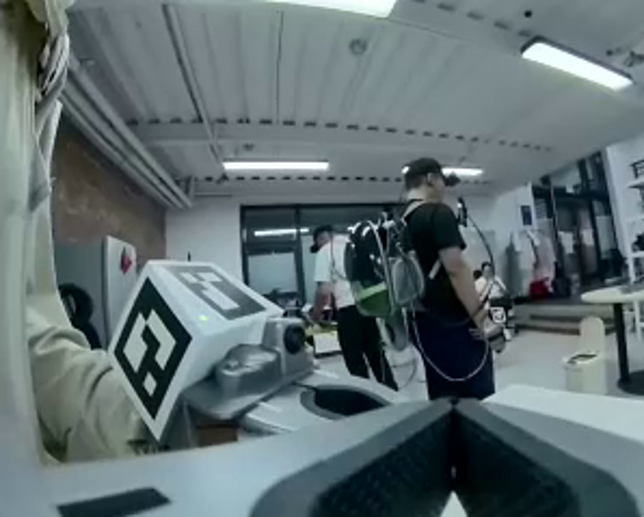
**Estimate, in the real 3D scene, the distance from the surface at [357, 20] to the surface at [407, 109]. Report lengths in m. Leave out the unit.**
1.32

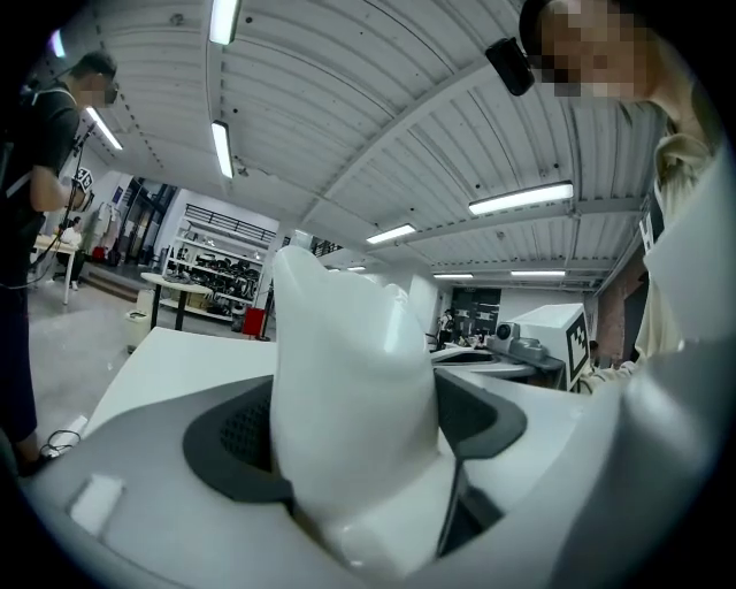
**Estimate, in the real 3D scene, the distance from the surface at [240, 272] to the surface at [398, 188]. Report lengths in m. Leave out the unit.**
3.29

